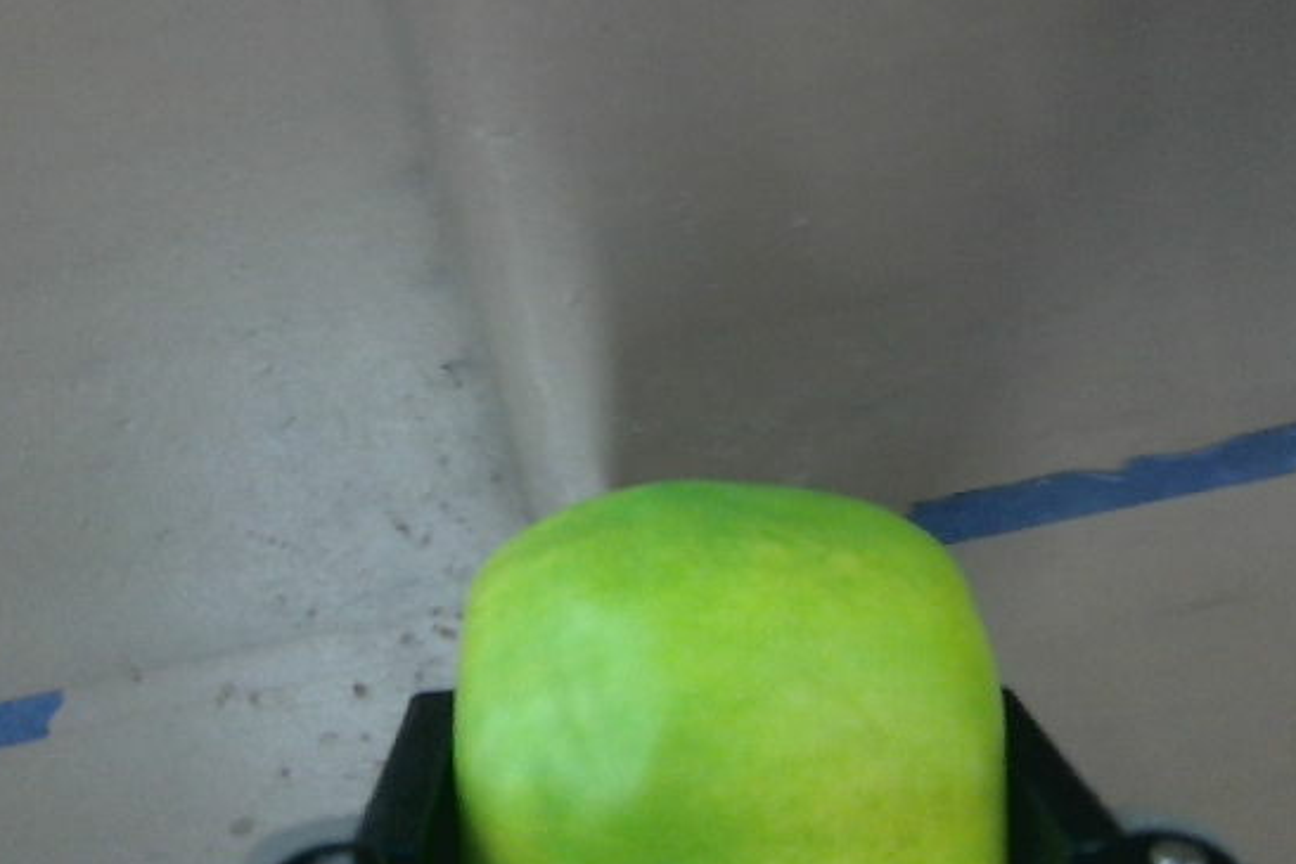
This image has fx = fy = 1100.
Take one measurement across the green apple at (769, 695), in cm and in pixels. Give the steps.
Physical size ≈ 6.4 cm
Edges: (458, 695), (1001, 695)
Apparent size = 1001 - 458 = 543 px
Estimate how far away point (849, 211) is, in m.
0.209
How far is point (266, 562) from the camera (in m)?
0.225
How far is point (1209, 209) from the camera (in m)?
0.208
